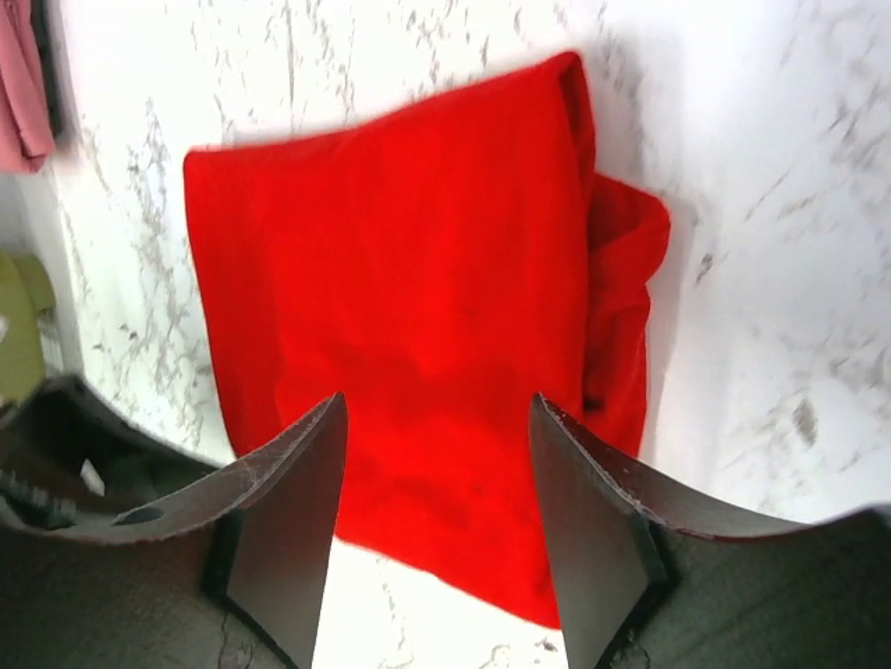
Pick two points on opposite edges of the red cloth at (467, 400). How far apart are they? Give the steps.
True size ≈ 21.3 cm
Edge pixels: (392, 115), (525, 617)
Apparent size = √((525 − 392)² + (617 − 115)²) = 519 px
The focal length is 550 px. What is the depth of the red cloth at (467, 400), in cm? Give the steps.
Depth = focal length × true size / apparent size = 550 × 21.3 / 519 = 22.6 cm
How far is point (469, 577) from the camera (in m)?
0.24
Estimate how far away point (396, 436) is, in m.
0.25
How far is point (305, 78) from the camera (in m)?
0.27
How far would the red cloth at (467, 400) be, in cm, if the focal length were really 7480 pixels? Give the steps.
Depth = focal length × true size / apparent size = 7480 × 21.3 / 519 = 307.0 cm
